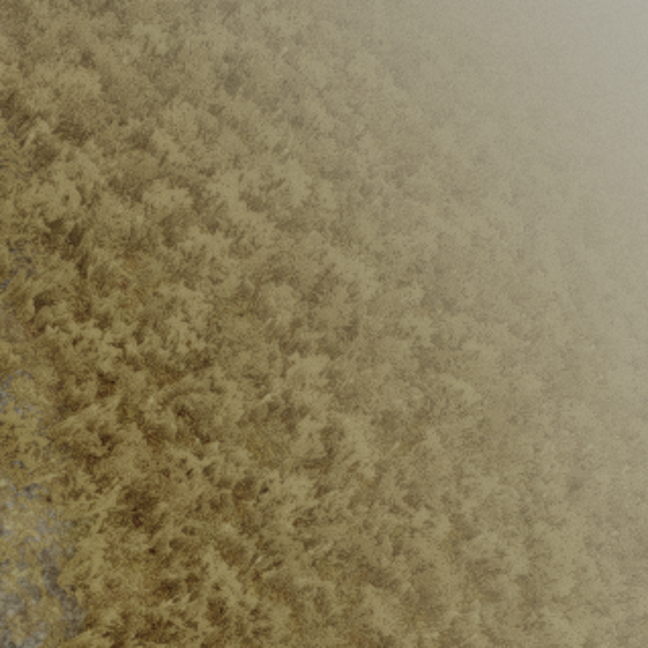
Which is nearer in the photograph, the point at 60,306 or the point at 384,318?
the point at 60,306

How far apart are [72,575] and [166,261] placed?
401cm

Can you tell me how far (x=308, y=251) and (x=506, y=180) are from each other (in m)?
7.53

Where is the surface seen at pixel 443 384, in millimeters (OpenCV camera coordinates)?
(1509, 862, 8881)

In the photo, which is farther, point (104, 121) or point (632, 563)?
point (632, 563)

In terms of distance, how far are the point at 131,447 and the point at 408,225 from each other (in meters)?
6.76

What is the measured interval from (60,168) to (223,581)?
4.49 m

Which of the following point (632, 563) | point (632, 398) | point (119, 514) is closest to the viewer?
point (119, 514)

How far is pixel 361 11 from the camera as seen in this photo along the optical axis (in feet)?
49.4

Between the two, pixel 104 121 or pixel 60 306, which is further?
pixel 104 121

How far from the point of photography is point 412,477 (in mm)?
7288

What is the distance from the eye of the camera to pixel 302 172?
9.12 metres

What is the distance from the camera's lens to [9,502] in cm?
444

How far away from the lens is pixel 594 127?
73.3 feet

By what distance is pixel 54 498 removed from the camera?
187 inches

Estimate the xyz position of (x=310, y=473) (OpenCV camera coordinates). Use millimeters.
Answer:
(-148, 1532, 6462)

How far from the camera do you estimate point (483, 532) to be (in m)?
7.67

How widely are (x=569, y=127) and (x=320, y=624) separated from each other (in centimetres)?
1987

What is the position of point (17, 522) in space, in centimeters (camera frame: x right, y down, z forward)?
(-227, 146, 438)

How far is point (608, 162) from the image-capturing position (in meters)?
21.1

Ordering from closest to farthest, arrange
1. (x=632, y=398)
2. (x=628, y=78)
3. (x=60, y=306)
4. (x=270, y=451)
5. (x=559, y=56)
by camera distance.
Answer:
1. (x=60, y=306)
2. (x=270, y=451)
3. (x=632, y=398)
4. (x=559, y=56)
5. (x=628, y=78)

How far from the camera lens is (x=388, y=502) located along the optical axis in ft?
23.2
